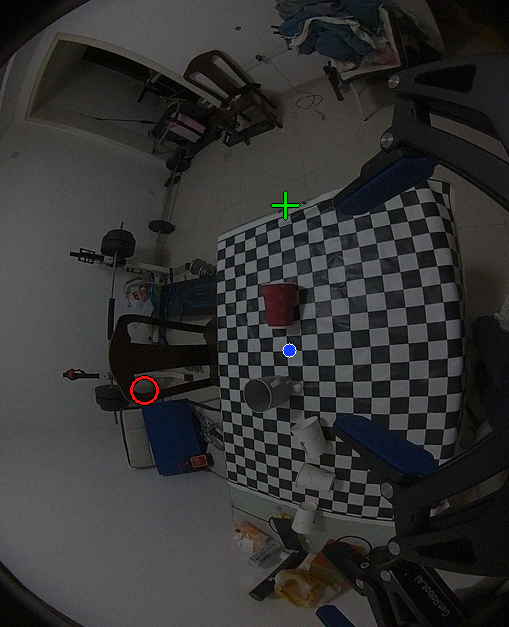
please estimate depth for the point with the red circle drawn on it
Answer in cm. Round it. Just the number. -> 209
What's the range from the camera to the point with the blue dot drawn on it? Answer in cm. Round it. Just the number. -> 61
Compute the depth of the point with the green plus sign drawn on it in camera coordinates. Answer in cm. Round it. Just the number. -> 151
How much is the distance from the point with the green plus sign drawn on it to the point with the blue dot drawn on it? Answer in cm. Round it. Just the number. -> 122
